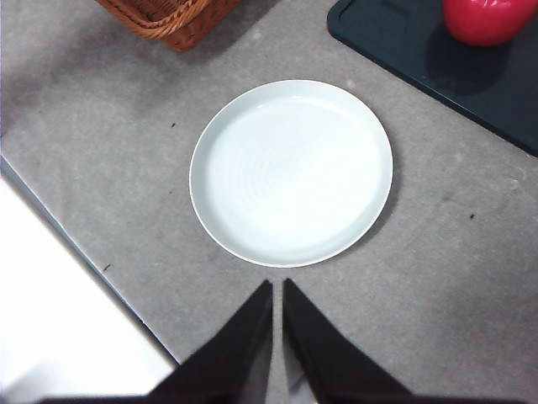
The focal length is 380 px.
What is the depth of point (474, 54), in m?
0.365
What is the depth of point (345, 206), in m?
0.338
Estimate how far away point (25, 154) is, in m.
0.426
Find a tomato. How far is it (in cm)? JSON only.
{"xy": [487, 18], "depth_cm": 31.8}
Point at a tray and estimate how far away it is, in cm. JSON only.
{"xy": [471, 76], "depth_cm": 35.7}
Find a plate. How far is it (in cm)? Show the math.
Pixel: (290, 172)
Endpoints: (189, 173), (392, 173)
Apparent span = 392 − 189 = 203 px
Actual span ≈ 18.7 cm
Distance = focal length × actual span / apparent span = 380 × 18.7 / 203 = 35.0 cm
